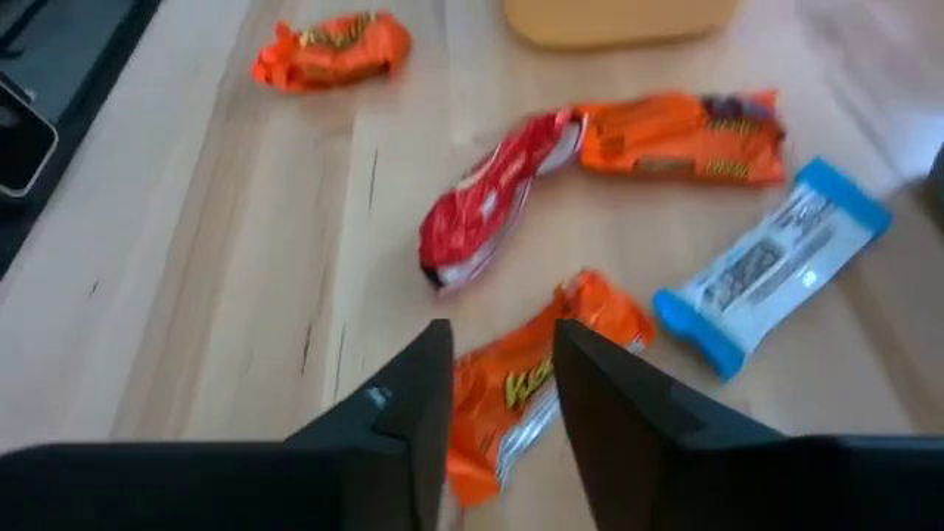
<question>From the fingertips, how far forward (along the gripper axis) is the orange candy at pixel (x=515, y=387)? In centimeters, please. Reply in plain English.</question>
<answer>In the gripper's forward direction, the gap from the tips to the orange candy at pixel (x=515, y=387) measures 1.9 cm.</answer>
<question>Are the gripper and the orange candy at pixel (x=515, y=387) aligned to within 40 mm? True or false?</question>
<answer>True.</answer>
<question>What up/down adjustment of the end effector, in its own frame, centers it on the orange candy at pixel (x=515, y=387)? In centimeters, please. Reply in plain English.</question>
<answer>The up/down move of the end effector in its own frame that lines it up with the orange candy at pixel (x=515, y=387) is 2.5 cm down.</answer>
